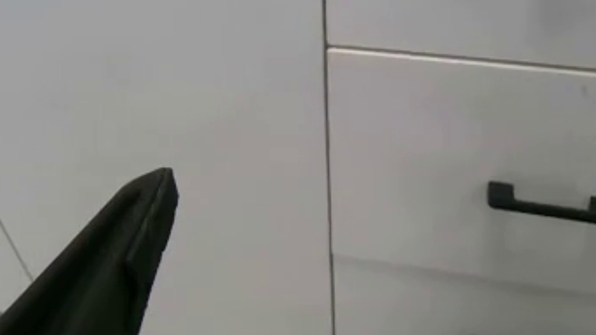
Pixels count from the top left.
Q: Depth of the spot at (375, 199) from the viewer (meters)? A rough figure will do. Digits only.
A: 0.50
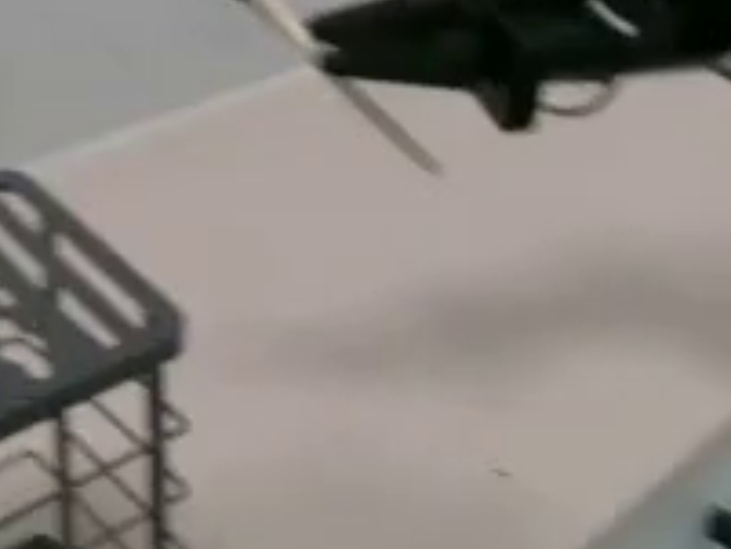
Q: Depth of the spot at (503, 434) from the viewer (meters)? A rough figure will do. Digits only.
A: 0.71
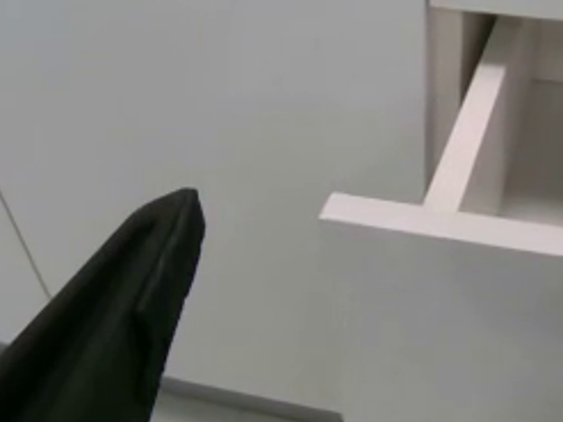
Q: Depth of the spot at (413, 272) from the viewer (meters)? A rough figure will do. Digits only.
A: 0.29
